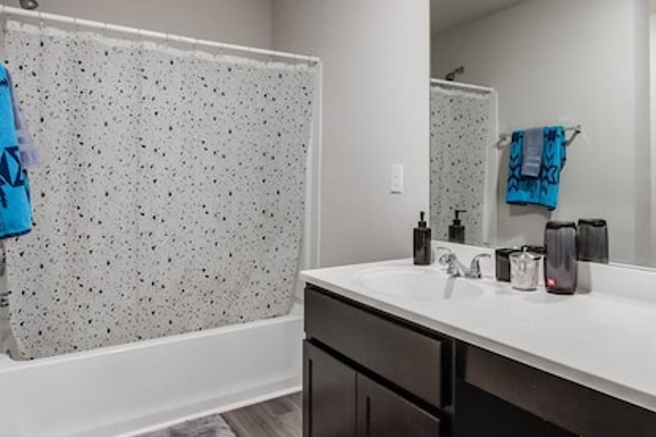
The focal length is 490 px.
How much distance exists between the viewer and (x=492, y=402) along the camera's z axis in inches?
48.2

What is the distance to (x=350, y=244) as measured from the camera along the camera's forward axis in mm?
2618

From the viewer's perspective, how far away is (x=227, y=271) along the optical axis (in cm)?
273

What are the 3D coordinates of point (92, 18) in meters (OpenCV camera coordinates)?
(-1.40, -1.22, 3.07)

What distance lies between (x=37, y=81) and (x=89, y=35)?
30cm

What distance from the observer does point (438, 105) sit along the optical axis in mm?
1986

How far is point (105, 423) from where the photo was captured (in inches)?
95.1

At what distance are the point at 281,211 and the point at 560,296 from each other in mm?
1743

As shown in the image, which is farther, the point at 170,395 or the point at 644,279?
the point at 170,395

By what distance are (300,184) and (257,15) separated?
4.85 feet

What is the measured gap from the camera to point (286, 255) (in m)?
2.87

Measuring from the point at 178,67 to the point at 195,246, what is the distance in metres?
0.91

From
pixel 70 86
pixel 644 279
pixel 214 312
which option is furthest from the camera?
pixel 214 312

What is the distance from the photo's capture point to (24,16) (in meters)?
2.29

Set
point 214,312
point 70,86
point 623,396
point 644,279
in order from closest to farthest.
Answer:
point 623,396
point 644,279
point 70,86
point 214,312

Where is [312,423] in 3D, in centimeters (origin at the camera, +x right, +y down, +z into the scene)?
(-4, 71, 177)

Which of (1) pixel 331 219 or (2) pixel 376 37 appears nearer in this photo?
(2) pixel 376 37

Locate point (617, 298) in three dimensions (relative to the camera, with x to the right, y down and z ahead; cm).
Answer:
(83, 23, 133)

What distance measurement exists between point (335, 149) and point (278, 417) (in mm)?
1411

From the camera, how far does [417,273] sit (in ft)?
6.13

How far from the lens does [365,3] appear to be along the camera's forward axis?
241cm

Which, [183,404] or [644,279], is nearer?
[644,279]

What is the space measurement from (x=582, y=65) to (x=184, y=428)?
7.51 ft
